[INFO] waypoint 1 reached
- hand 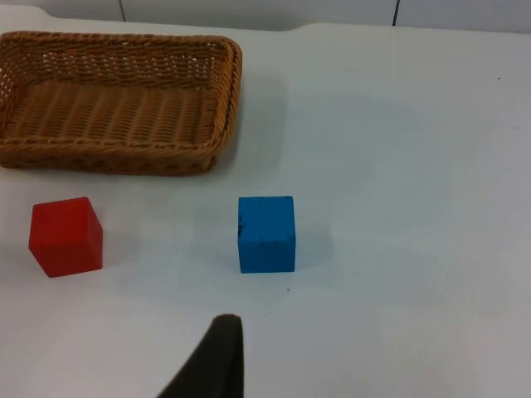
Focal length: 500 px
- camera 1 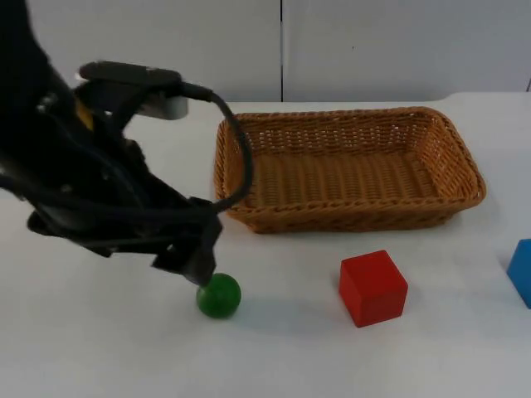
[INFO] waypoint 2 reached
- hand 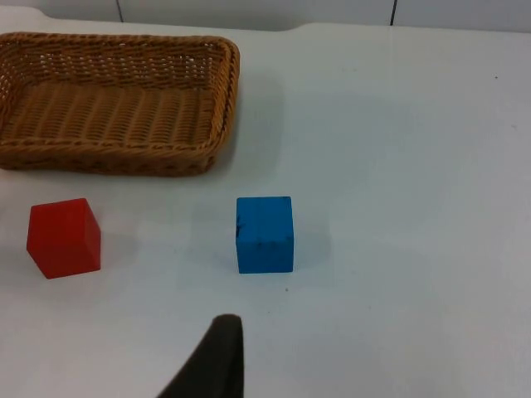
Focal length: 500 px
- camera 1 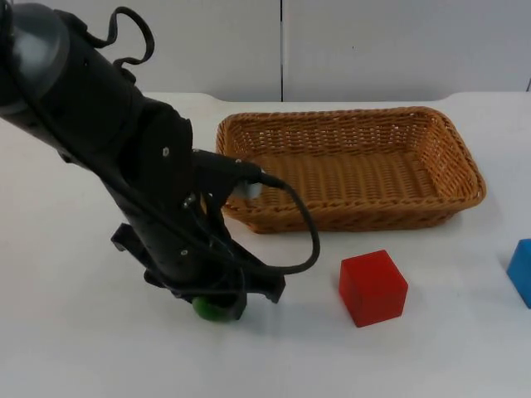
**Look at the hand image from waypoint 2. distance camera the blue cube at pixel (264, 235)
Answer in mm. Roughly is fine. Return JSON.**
{"estimate_mm": 422}

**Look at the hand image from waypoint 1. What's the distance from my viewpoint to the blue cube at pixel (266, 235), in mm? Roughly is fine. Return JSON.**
{"estimate_mm": 422}

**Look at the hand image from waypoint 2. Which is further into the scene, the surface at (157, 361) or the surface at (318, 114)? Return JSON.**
{"estimate": "surface at (318, 114)"}

